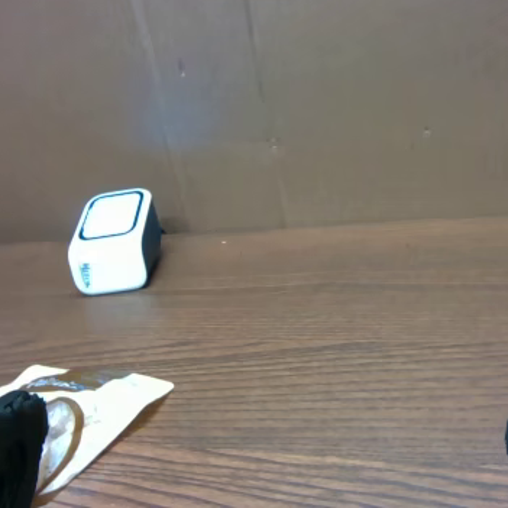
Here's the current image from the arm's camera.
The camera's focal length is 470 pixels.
The pale printed packet left of the gripper?
=> Yes
Given the gripper's current pointing direction, how far ahead of the fingertips is the pale printed packet in mm? Roughly is fine.
=> 230 mm
